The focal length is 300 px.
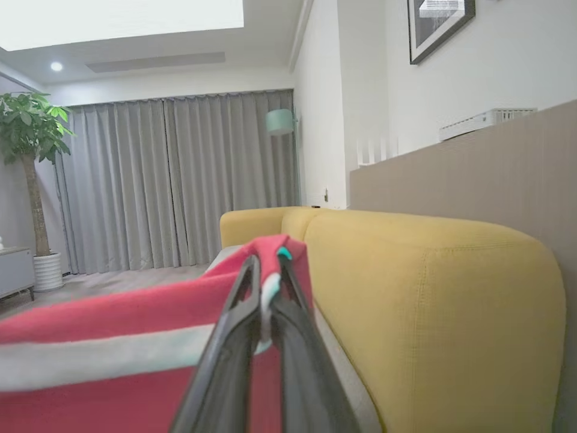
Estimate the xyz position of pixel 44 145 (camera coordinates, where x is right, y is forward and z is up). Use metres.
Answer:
(-2.362, 2.712, 0.695)

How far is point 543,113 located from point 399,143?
3.720 ft

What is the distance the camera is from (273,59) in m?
3.424

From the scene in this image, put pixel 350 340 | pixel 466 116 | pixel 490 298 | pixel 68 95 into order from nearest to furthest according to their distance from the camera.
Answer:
pixel 490 298, pixel 350 340, pixel 466 116, pixel 68 95

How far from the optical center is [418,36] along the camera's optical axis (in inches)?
56.42

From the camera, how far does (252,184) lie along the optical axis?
365.8 cm

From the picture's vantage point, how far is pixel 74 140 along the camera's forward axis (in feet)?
11.011

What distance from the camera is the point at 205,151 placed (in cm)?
356.8

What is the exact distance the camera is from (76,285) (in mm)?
2857

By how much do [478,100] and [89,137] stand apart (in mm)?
3801

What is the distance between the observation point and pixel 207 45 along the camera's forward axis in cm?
302.7

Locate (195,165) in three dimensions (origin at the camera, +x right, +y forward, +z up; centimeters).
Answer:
(-112.2, 355.7, 61.8)

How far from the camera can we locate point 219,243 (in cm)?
362.5

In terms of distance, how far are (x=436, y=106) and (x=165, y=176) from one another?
118.41 inches

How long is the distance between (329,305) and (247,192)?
9.069ft

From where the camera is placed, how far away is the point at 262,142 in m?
3.654

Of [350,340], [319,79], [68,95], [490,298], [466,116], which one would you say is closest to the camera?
[490,298]

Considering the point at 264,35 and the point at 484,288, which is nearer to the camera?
the point at 484,288

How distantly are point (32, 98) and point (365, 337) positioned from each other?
3585 mm

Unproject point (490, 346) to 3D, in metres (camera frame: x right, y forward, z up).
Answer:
(0.338, 0.501, -0.218)

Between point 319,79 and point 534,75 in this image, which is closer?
point 534,75

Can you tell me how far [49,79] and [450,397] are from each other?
4.511m

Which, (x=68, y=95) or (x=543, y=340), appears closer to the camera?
(x=543, y=340)
